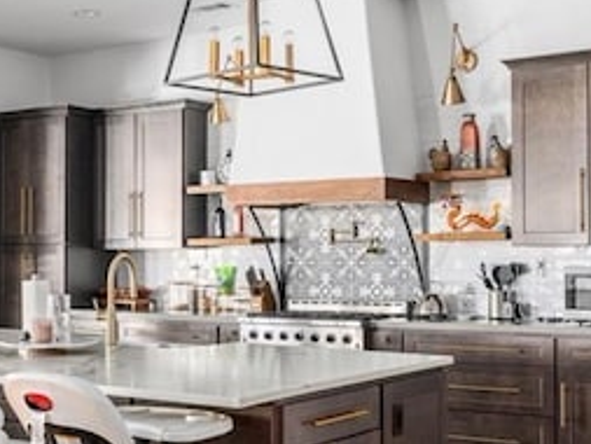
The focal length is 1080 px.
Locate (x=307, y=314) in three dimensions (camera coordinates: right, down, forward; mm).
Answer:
(69, 576, 6713)

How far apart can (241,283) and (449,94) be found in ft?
6.66

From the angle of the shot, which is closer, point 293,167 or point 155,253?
point 293,167

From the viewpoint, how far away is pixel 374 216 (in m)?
7.01

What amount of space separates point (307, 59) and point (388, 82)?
1.89ft

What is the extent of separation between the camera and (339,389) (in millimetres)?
3569

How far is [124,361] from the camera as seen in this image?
408 cm

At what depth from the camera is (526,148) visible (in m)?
6.20

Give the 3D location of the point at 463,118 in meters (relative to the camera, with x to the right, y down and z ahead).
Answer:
(1.01, -0.62, 6.73)

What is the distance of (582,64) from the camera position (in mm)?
6052

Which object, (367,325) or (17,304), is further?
(17,304)

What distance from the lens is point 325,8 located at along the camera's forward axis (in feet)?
22.1

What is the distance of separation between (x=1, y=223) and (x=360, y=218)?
9.23ft

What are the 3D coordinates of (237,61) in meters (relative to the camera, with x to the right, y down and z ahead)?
(-0.19, -0.52, 3.58)

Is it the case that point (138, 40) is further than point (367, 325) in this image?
Yes

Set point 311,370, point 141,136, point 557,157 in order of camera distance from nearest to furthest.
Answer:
point 311,370 → point 557,157 → point 141,136

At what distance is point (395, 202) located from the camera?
6.71 metres

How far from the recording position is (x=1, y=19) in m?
7.21

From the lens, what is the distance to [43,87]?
8521 mm

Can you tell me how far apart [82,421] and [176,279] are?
200 inches

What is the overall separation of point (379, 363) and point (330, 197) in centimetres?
275

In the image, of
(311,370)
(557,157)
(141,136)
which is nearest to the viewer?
(311,370)

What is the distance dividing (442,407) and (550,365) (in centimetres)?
171
